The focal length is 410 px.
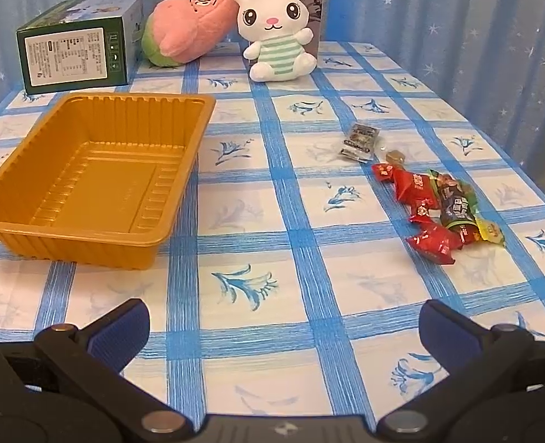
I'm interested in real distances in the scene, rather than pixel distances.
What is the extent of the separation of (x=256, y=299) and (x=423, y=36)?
2.803ft

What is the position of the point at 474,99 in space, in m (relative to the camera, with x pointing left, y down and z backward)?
(-0.540, -0.322, -0.978)

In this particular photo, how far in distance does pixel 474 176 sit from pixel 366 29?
59.1cm

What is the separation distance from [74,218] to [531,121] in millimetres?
1193

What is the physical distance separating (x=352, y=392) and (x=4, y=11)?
1.31 meters

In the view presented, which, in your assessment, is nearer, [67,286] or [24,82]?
[67,286]

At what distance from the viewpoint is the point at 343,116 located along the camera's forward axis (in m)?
0.61

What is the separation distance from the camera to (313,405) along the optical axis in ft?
0.92

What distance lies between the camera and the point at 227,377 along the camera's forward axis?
29.6 cm

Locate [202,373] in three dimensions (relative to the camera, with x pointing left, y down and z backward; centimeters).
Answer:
(5.3, 11.6, -29.7)

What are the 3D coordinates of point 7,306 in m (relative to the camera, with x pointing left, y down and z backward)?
(0.244, 0.081, -0.319)

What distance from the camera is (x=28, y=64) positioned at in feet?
2.00

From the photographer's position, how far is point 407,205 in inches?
18.19

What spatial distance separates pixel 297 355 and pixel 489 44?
936mm

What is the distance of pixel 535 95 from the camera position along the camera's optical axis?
97.1cm

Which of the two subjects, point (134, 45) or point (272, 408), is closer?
point (272, 408)

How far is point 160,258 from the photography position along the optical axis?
1.260 ft

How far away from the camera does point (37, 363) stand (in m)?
0.08

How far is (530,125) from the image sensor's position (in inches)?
40.79

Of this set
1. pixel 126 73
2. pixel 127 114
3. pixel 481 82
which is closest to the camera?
pixel 127 114

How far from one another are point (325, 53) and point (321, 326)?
2.299 ft

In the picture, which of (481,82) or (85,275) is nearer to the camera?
(85,275)

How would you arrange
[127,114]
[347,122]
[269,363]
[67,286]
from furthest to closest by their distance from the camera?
1. [347,122]
2. [127,114]
3. [67,286]
4. [269,363]
